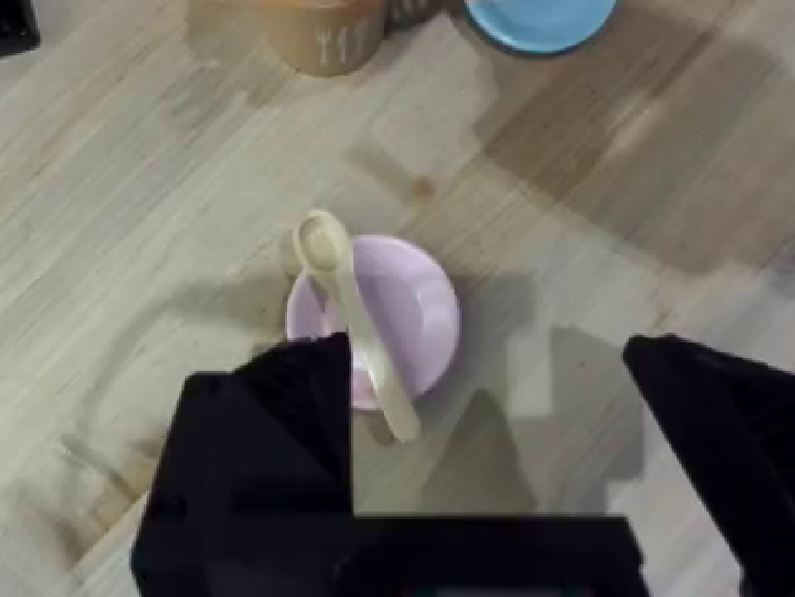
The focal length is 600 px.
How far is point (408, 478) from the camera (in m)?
0.279
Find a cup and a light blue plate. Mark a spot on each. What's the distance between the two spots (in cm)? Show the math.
Cup: at (322, 32), depth ≈ 25.9 cm
Light blue plate: at (535, 25), depth ≈ 29.9 cm
Difference across the image ≈ 10.6 cm
Depth difference = 29.9 − 25.9 = 4.0 cm
Total distance = √(difference across the image² + depth difference²) = √(10.6² + 4.0²) = 11.3 cm
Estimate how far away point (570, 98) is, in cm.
30.2
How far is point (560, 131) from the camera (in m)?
0.300
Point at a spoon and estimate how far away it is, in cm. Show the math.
Pixel: (318, 237)
Edges: (307, 215), (419, 426)
Size in pixels = √((419 − 307)² + (426 − 215)²) = 239 px
Physical size ≈ 10.7 cm
Depth = focal length × physical size ÷ size in pixels = 600 × 10.7 ÷ 239 = 26.9 cm
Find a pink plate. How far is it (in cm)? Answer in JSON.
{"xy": [403, 282], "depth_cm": 28.3}
